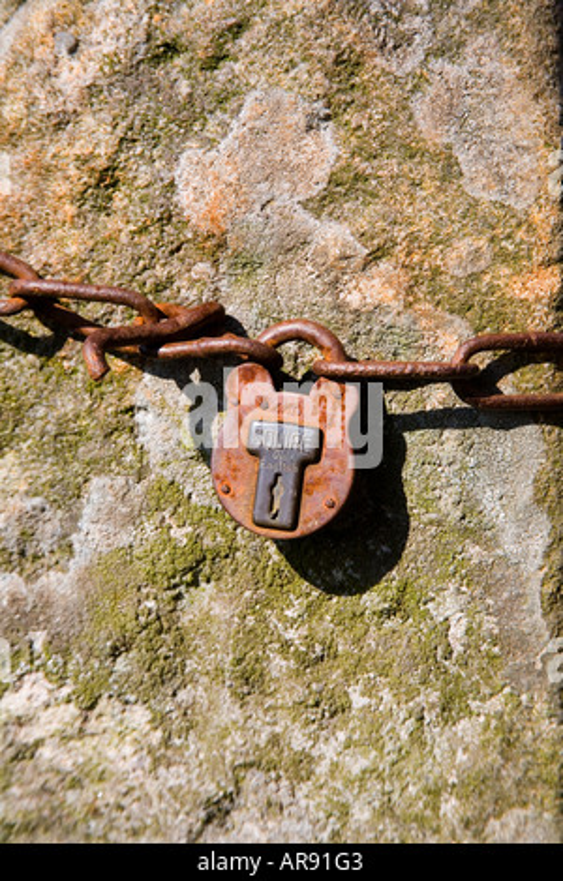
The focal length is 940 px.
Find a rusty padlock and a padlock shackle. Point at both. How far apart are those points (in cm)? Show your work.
Rusty padlock: at (284, 454), depth ≈ 41.2 cm
Padlock shackle: at (306, 336), depth ≈ 41.5 cm
Difference in the image plane ≈ 5.3 cm
Depth difference = 41.5 − 41.2 = 0.3 cm
Straight-line distance = √(difference in the image plane² + depth difference²) = √(5.3² + 0.3²) = 5.3 cm
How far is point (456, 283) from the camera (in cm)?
44.0
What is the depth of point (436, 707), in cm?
43.5
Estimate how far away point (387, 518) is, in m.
0.443
